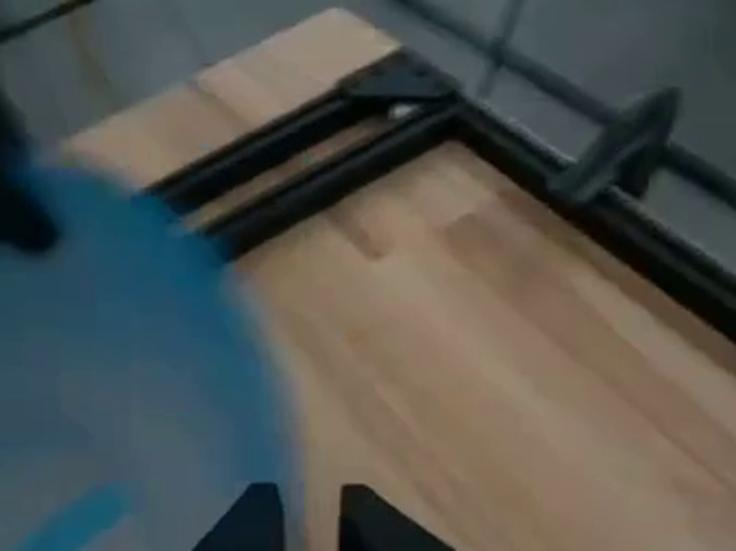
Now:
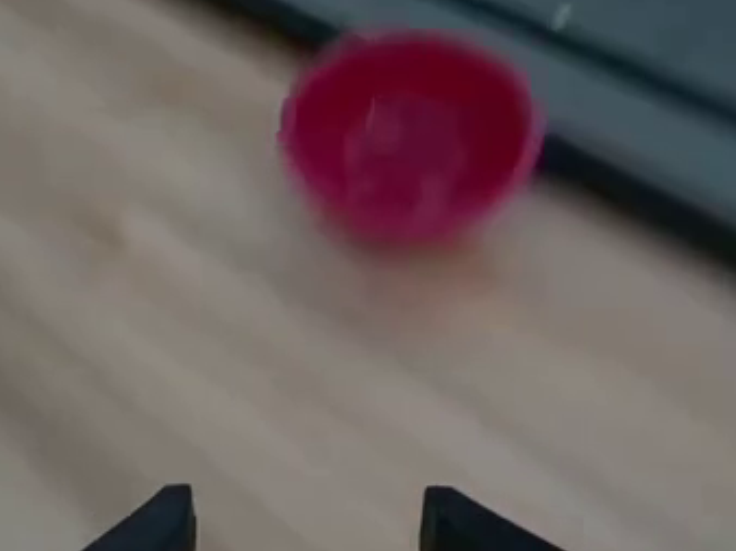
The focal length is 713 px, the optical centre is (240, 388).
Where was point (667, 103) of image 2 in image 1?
out of view
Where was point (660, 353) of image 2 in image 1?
out of view
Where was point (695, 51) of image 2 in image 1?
out of view
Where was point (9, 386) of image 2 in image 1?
out of view
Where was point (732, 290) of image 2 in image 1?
out of view
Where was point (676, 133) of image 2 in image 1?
out of view
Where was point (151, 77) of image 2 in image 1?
[690, 493]
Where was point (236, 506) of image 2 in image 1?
out of view
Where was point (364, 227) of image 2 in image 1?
out of view
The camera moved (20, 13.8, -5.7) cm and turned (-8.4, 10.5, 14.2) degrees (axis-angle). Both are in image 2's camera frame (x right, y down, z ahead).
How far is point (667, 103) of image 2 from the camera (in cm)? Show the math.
In image 1: out of view, so can't triangulate
Depth: about 38.2 cm
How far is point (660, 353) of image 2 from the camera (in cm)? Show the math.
In image 1: out of view, so can't triangulate
Depth: about 32.4 cm
